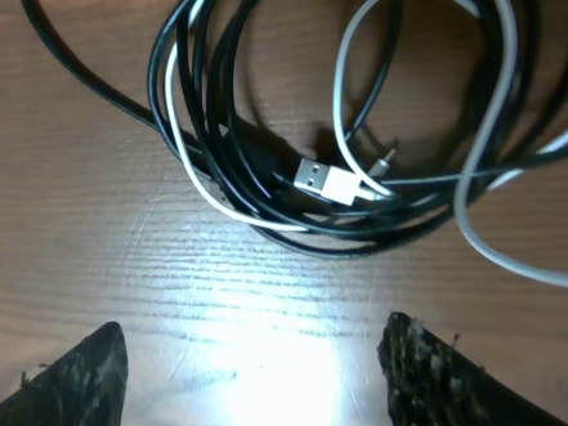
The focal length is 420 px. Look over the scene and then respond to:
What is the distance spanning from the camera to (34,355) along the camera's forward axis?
9.46 inches

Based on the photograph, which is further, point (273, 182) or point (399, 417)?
point (273, 182)

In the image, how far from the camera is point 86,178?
0.21 m

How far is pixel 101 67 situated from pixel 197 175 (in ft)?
0.23

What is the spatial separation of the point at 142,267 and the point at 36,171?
0.246ft

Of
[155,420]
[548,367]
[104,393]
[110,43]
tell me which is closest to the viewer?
[104,393]

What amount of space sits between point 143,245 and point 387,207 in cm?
12.4

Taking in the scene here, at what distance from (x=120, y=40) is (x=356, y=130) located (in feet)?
0.38

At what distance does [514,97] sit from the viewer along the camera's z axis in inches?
7.08

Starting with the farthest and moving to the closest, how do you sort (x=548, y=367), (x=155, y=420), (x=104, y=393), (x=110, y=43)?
1. (x=155, y=420)
2. (x=548, y=367)
3. (x=110, y=43)
4. (x=104, y=393)

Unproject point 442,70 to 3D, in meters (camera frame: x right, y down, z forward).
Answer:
(0.067, -0.061, 0.184)

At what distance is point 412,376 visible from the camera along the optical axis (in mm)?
87

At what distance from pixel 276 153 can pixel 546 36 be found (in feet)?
0.39

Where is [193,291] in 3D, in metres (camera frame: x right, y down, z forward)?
(-0.049, 0.042, 0.221)

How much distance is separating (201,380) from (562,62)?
231 millimetres

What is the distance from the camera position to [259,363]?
0.23 metres

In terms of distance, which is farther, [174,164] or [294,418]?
[294,418]

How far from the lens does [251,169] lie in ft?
0.60

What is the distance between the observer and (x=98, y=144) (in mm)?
202

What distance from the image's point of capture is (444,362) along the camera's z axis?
0.08 metres

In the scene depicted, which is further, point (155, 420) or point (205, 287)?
point (155, 420)

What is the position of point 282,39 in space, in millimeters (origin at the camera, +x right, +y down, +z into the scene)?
(-1, -77, 184)

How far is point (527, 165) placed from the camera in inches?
7.19
